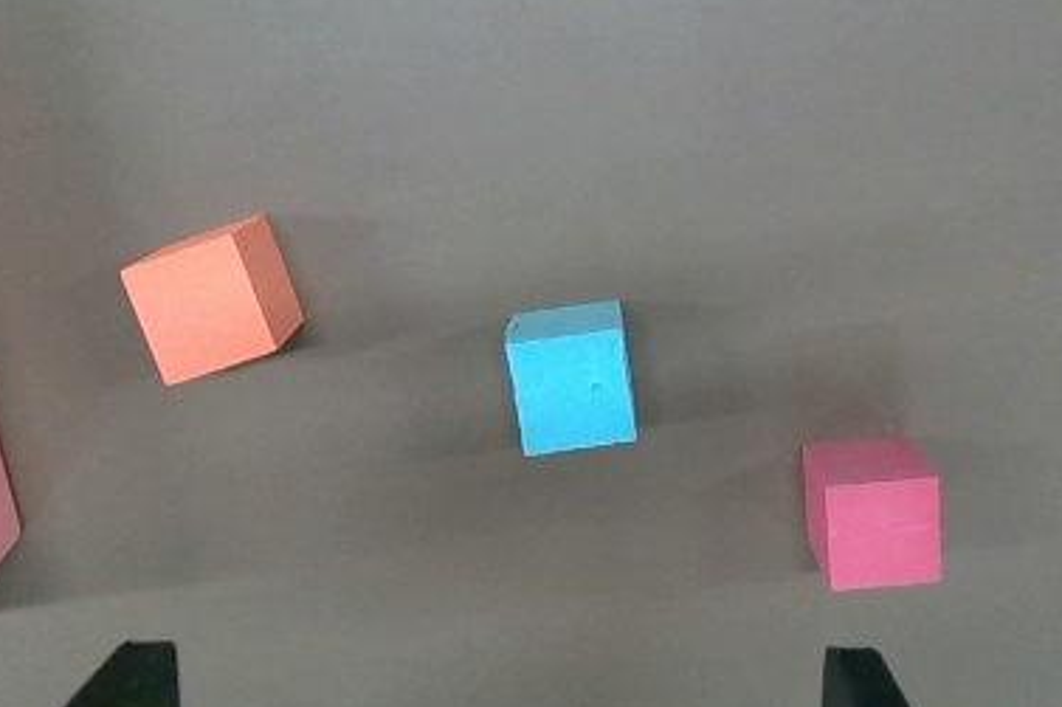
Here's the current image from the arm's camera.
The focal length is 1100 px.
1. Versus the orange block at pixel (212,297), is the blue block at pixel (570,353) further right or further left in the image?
right
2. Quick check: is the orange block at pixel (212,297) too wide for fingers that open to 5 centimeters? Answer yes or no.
yes
